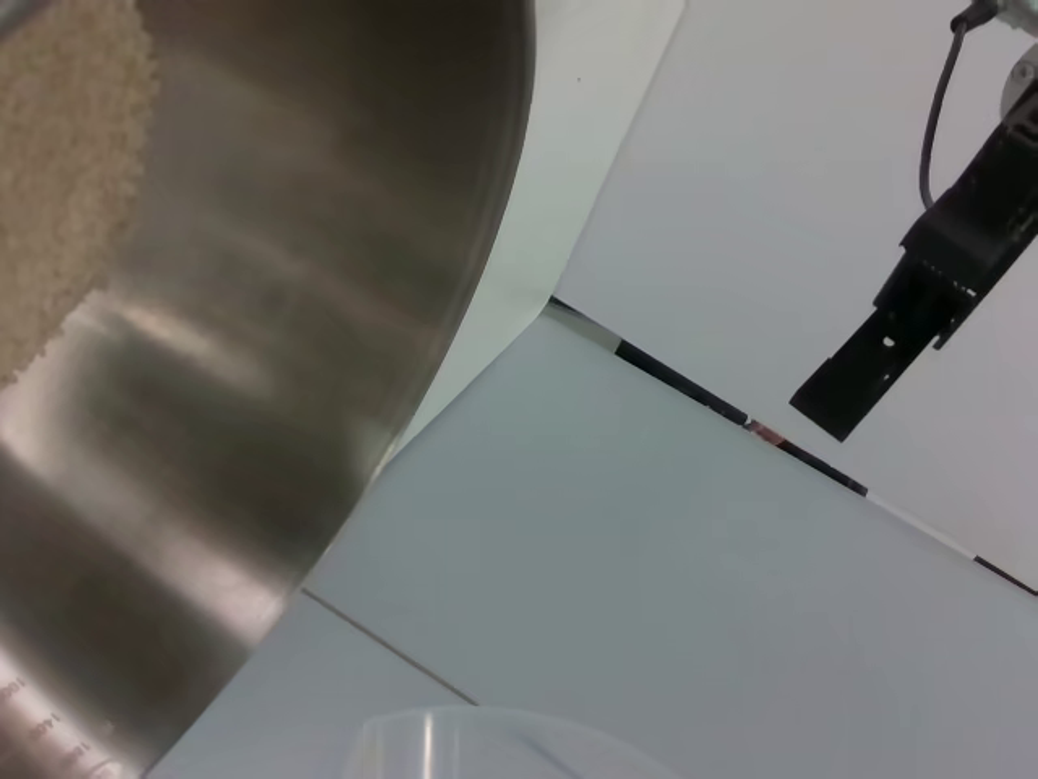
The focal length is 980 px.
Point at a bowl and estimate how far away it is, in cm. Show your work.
Position in the image: (274, 325)
Opposite edges: (93, 294), (414, 408)
Size in the image = √((414 − 93)² + (408 − 294)²) = 341 px
Actual size ≈ 9.3 cm
Distance from the camera = focal length × actual size ÷ size in the image = 980 × 9.3 ÷ 341 = 26.7 cm
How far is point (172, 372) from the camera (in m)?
0.283
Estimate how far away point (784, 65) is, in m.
0.735
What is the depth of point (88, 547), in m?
0.272
